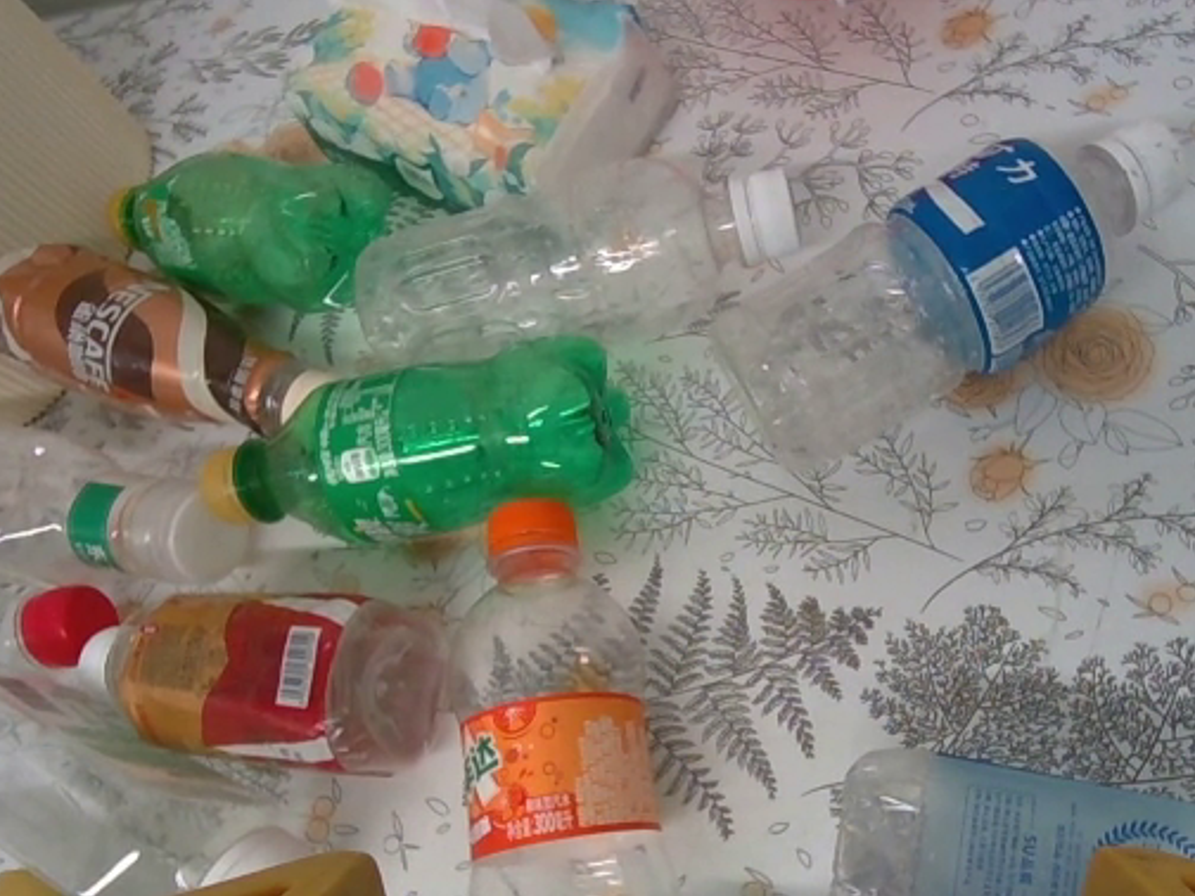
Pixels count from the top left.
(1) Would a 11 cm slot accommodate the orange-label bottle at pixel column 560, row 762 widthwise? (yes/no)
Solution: yes
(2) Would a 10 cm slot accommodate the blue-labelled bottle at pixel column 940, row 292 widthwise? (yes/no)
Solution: yes
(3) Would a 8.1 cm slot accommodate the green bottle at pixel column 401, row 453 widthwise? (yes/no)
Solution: yes
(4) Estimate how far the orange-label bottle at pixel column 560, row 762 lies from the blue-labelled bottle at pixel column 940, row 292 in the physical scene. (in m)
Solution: about 0.181 m
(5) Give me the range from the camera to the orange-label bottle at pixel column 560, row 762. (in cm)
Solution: about 26.6 cm
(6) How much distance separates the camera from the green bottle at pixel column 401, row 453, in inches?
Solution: about 12.3 in
